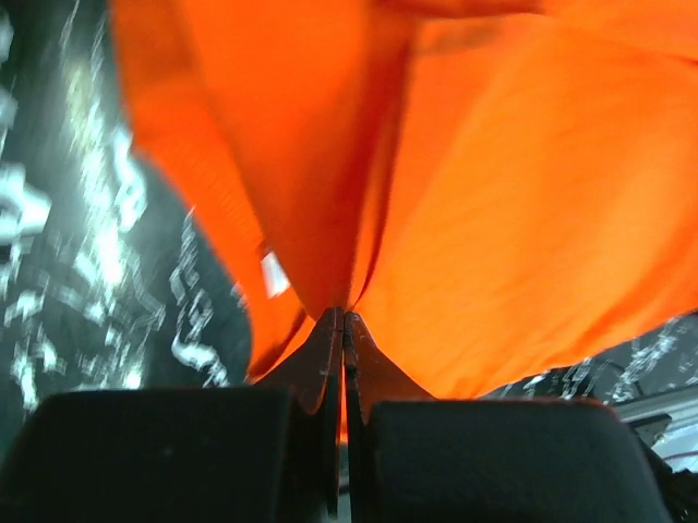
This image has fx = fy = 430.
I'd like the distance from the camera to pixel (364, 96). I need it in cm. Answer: Approx. 23.6 centimeters
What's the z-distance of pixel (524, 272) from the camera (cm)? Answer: Approx. 36.1 centimeters
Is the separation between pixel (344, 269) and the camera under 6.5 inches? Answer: No
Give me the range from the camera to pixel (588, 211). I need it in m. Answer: Approx. 0.351 meters
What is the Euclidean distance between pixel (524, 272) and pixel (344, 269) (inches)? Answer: Approx. 6.9 inches
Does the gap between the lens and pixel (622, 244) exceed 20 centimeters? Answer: Yes
